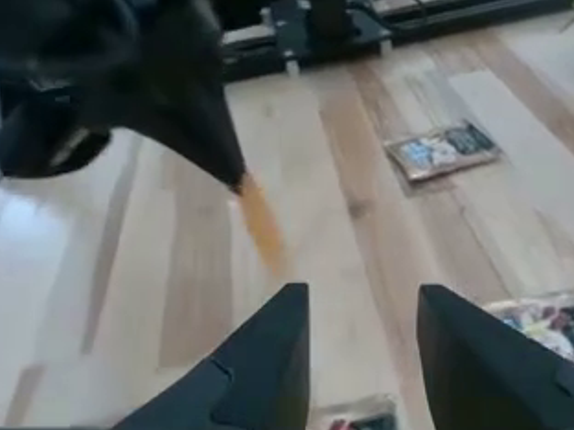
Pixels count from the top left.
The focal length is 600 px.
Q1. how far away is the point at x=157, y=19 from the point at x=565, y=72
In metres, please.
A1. around 0.419 m

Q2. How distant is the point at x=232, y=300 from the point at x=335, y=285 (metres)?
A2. around 0.067 m

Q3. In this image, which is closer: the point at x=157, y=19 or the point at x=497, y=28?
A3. the point at x=157, y=19

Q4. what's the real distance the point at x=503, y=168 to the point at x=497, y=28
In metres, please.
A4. around 0.286 m

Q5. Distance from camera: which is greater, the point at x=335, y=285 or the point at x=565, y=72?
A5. the point at x=565, y=72

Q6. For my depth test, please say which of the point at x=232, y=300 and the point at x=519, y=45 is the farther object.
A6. the point at x=519, y=45

